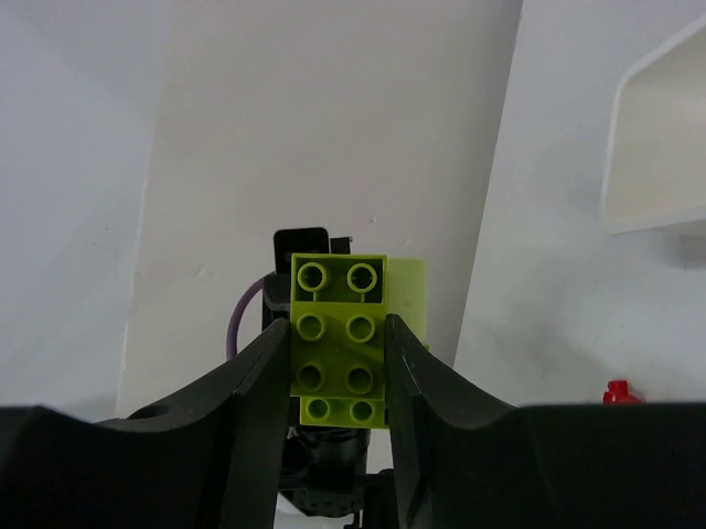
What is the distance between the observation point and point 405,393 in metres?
0.087

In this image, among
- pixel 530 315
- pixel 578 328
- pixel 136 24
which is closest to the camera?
pixel 578 328

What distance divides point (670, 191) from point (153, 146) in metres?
0.705

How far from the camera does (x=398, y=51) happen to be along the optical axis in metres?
0.711

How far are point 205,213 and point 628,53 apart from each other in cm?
60.9

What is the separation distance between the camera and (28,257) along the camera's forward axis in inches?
28.82

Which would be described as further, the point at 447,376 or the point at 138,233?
the point at 138,233

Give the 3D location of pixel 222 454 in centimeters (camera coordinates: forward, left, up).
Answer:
(6.8, 2.1, -2.9)

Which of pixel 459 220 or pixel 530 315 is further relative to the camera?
pixel 459 220

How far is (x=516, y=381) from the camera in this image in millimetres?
465

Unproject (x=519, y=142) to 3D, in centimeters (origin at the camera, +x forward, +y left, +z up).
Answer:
(57.3, -21.6, 16.5)

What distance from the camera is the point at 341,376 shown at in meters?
0.138

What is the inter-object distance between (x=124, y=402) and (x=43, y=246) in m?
0.301

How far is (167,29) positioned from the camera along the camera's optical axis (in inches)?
27.49

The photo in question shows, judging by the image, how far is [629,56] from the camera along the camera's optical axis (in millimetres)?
353

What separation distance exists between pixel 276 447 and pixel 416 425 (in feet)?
0.173

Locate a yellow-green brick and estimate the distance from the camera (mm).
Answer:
[338,289], 142 mm

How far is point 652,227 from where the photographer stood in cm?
20.7
